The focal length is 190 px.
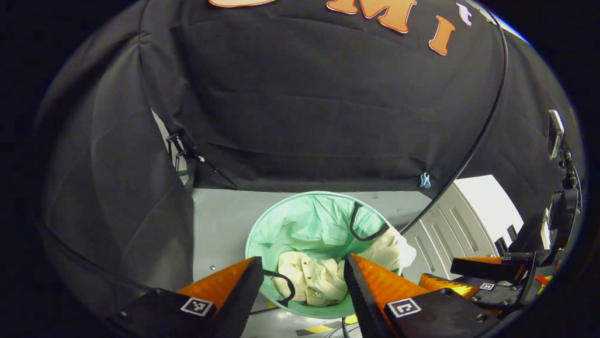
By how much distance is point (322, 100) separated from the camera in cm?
66.1

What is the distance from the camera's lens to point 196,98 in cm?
60.8

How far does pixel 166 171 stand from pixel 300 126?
2.027ft

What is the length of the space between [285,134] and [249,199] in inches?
20.60

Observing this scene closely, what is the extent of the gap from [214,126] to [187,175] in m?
0.37

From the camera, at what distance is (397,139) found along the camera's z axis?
82.6 cm

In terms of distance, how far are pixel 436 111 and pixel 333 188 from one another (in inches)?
30.96

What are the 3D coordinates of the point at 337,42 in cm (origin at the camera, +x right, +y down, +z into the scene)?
(11.9, -47.5, 47.2)

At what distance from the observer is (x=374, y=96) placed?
0.65 metres

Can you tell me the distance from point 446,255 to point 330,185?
31.19 inches

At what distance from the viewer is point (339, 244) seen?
59.5 cm

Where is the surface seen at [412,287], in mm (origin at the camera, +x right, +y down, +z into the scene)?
(72, 85, 80)

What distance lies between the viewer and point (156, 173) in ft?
1.89

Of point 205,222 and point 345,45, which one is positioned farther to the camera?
point 205,222

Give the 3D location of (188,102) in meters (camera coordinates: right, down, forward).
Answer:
(-0.446, -0.308, 0.614)

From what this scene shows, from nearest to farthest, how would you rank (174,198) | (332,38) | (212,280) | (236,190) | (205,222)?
(212,280)
(332,38)
(174,198)
(205,222)
(236,190)

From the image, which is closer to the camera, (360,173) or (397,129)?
(397,129)

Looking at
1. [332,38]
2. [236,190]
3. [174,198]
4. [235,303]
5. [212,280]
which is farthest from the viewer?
[236,190]

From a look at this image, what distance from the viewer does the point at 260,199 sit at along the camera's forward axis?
3.538 feet

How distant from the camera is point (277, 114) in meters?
0.70

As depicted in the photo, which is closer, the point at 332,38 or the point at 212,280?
the point at 212,280

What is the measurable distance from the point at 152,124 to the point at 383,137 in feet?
3.28

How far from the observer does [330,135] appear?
804 mm
